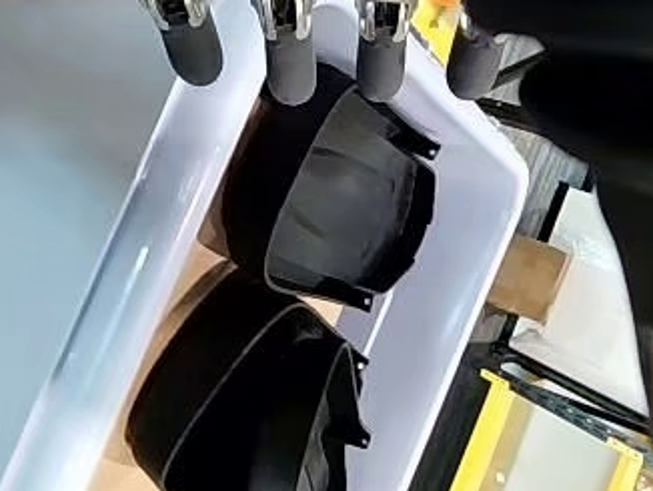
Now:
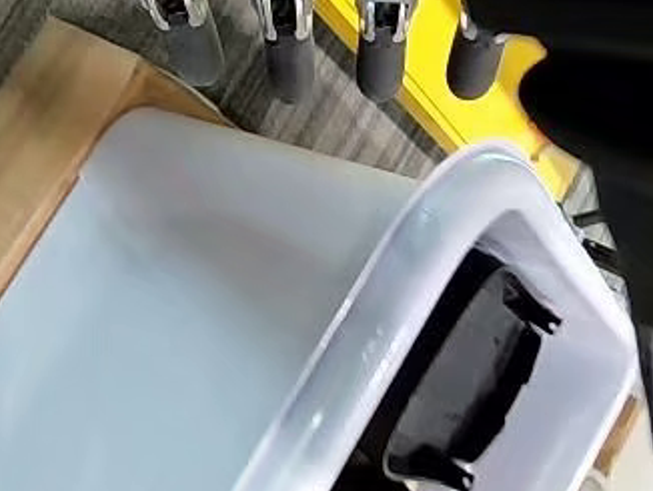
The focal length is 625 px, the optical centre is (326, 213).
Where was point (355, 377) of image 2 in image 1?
[186, 179]
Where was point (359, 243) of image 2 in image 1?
hidden
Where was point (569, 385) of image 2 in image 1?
[466, 220]
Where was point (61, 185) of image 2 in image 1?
out of view
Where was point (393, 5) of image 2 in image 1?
on the gripper
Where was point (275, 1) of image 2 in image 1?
on the gripper
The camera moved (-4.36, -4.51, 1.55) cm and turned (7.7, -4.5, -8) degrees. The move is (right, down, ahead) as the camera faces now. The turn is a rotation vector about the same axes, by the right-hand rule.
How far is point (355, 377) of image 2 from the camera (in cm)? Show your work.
Same point in image 1: (186, 179)
Lens distortion: small
Corrected for the turn = (186, 179) rotated by (-7.7, 4.5, 8) degrees = (237, 247)
Shift in y = 247 - 377 = -130 px
Pixels from centre = 247 - 213 = 34 px
Depth = (focal length × move down - pixels from centre × move ahead) / shift = (625 × (-4.51) - 34 × 1.55) / (-130) = (-2818.75 - 52.7) / (-130) = -2871.45 / (-130) = 22.1 cm
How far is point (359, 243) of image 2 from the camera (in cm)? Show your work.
Same point in image 1: hidden, so can't triangulate
Depth ≈ 25.1 cm
